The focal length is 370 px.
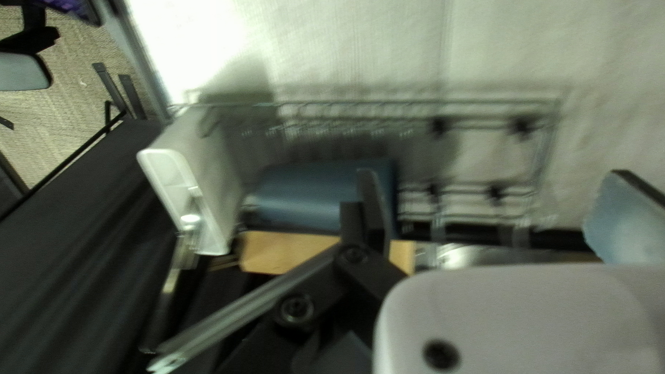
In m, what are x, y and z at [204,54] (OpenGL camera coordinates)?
(-0.129, 0.134, -0.383)

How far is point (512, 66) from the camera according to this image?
12.91 inches

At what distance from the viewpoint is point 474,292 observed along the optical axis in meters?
0.078

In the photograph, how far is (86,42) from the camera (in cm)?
140.4

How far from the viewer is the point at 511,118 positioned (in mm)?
361

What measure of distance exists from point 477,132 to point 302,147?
19.0 cm

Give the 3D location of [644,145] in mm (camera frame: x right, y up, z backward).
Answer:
(294, 36, -351)

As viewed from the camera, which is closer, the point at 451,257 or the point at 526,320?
the point at 526,320

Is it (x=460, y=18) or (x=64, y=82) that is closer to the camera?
(x=460, y=18)

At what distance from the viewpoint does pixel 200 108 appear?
0.429 meters

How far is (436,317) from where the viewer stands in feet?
0.243

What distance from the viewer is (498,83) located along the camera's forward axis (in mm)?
340

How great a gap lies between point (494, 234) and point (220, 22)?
15.45 inches

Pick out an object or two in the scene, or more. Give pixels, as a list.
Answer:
- white holder [198,180]

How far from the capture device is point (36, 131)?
174.0 centimetres

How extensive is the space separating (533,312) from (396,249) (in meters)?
0.440

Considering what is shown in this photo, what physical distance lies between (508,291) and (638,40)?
329 mm

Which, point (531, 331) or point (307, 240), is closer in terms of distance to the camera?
point (531, 331)
